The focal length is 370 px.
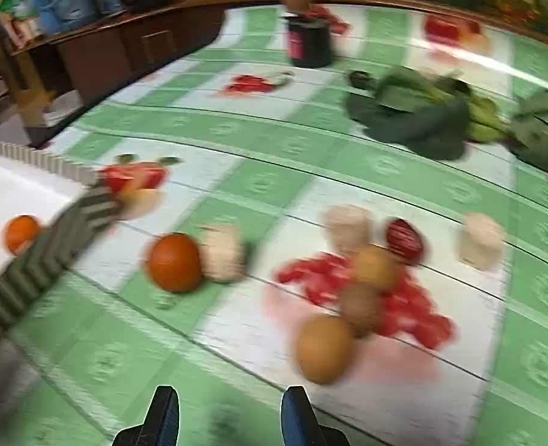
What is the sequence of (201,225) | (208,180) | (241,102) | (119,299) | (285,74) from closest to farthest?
(119,299)
(201,225)
(208,180)
(241,102)
(285,74)

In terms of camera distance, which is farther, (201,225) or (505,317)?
(201,225)

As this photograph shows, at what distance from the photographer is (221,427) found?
0.445 ft

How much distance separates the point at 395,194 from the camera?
0.772 ft

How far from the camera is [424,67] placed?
0.411 metres

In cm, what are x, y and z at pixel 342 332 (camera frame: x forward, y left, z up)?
(14.1, -2.7, -4.2)

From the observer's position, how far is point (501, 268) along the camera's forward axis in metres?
0.186

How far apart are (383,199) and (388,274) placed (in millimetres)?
77

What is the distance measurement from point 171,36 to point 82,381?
4.719 ft

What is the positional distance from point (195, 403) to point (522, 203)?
0.817 ft

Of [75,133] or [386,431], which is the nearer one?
[386,431]

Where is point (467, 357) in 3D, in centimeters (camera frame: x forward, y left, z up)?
(15.0, -9.3, -5.7)

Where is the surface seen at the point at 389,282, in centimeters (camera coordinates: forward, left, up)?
(16.8, -5.4, -2.6)

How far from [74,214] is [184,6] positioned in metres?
1.298

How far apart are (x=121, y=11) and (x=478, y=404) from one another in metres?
1.659

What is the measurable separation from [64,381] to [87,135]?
28.4 centimetres

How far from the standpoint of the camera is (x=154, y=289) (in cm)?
19.4

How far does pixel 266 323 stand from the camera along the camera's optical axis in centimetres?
17.3

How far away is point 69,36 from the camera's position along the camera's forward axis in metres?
1.280

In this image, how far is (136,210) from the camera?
0.811ft

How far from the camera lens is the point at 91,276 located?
0.677ft

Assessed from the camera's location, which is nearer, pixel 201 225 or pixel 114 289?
pixel 114 289

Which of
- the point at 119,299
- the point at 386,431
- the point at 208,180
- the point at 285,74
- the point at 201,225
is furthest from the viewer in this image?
the point at 285,74
